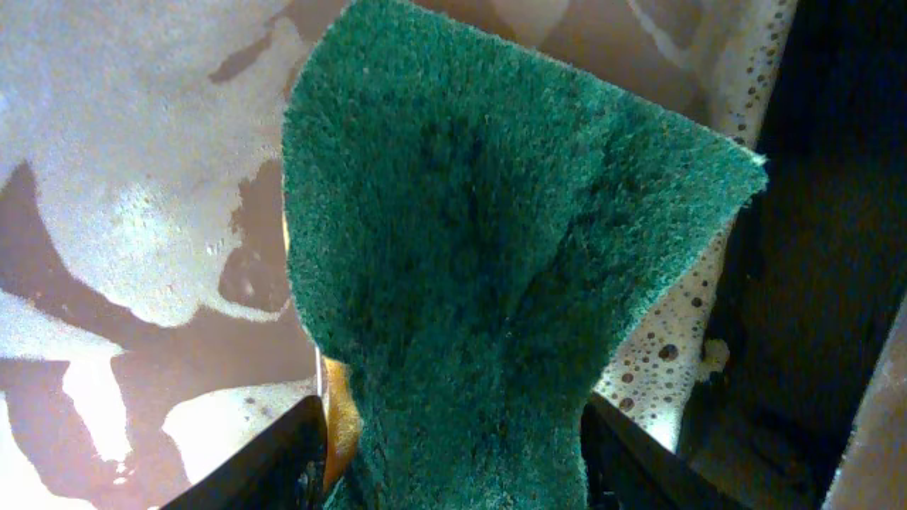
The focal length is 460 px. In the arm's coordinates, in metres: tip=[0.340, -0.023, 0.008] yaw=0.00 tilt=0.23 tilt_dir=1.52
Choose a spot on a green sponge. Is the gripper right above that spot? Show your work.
Green sponge: at (508, 199)
Where the gripper would land: (449, 398)
Gap right in the picture ≈ 0.012 m
Gap up in the picture ≈ 0.044 m
Picture right, in the arm's axes = (cos(yaw), sin(yaw)) = (cos(0.00), sin(0.00)) = (1.000, 0.000)
Picture up, in the arm's axes = (-sin(yaw), cos(yaw)) = (0.000, 1.000)
Move = gap right * picture right + gap up * picture up = 0.012 * (1.000, 0.000) + 0.044 * (0.000, 1.000) = (0.012, 0.044) m
Goal = tip + move = (0.340, -0.023) + (0.012, 0.044) = (0.352, 0.021) m
Length of the move = sqrt(0.012^2 + 0.044^2) = 0.046 m
Lined up (within 0.02 m)? 0.046 >= 0.02, so no
